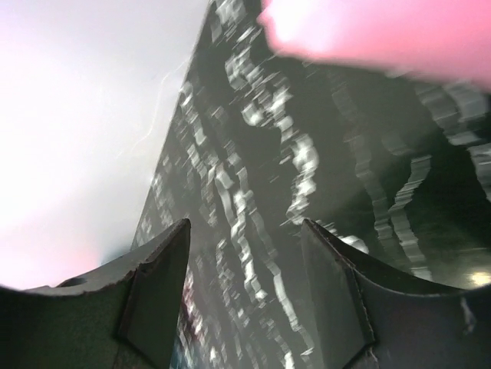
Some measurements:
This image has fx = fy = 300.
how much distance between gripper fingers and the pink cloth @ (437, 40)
roughly 12.6 centimeters

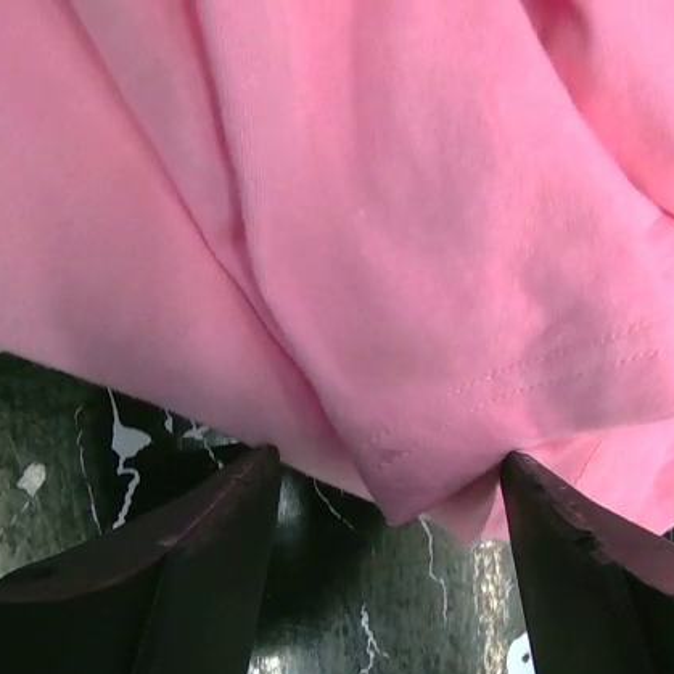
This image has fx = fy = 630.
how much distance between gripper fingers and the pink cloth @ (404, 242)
roughly 5.4 centimeters

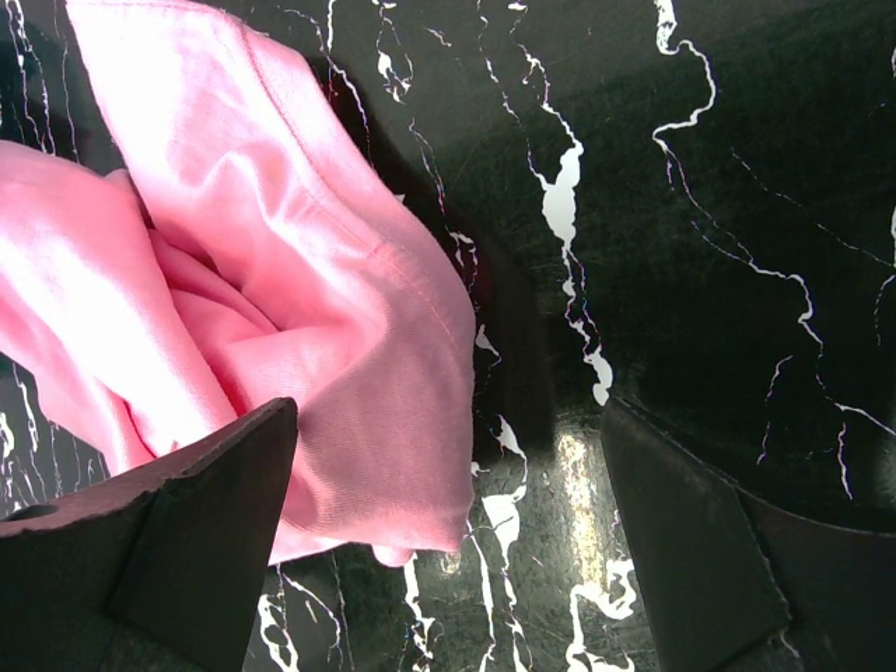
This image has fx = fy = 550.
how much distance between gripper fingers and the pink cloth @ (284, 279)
roughly 8.1 centimeters

